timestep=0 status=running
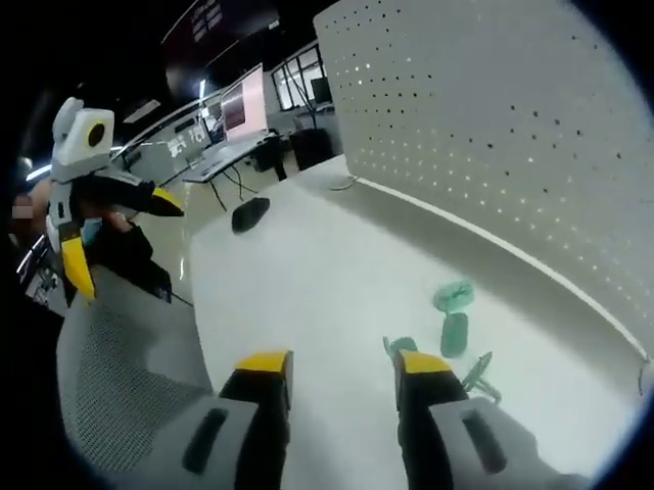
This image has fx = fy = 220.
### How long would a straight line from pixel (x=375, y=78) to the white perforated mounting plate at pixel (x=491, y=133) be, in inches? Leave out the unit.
7.3

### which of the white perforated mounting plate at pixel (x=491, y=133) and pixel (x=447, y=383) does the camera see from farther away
white perforated mounting plate at pixel (x=491, y=133)

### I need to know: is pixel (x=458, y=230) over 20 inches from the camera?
no

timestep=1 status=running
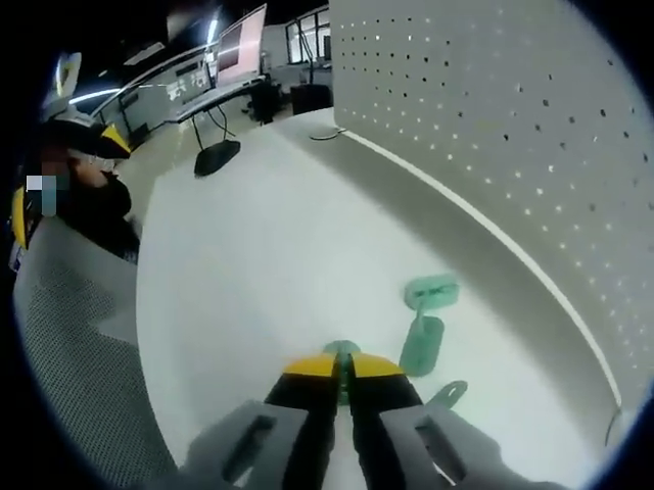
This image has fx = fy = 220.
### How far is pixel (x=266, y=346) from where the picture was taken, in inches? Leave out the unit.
5.5

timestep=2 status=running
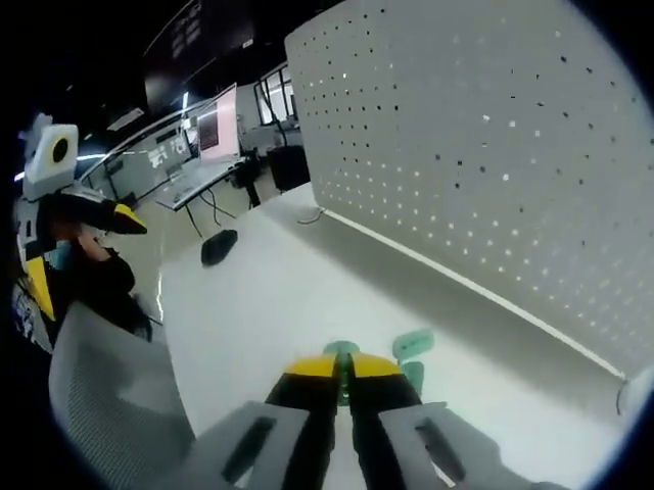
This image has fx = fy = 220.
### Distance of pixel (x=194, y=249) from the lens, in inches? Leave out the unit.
17.0

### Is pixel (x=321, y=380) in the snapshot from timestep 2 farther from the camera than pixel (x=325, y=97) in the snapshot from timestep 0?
no

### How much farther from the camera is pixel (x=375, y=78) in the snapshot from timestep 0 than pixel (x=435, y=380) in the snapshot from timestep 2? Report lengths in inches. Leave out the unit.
2.8

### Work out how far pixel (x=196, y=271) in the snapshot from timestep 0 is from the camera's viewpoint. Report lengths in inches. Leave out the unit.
13.0

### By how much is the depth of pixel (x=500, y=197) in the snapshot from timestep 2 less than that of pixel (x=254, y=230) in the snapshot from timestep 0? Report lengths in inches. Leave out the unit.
8.6

